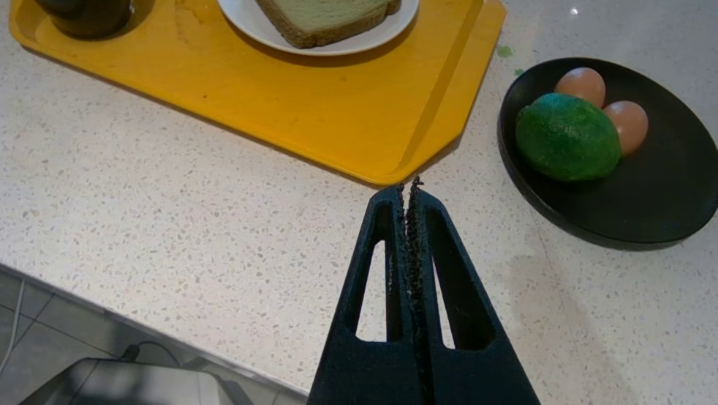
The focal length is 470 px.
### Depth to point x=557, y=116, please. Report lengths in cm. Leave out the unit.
36.5

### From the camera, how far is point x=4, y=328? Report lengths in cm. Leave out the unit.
107.1

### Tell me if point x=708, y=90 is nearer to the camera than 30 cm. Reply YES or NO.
NO

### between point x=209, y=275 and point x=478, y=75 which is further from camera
point x=478, y=75

